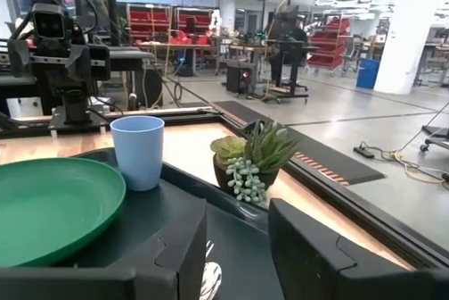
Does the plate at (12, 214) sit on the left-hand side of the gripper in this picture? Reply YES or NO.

YES

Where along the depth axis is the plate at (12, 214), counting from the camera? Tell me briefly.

I'd estimate 375 mm.

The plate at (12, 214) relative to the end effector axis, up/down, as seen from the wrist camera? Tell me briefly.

Move 140 mm down.

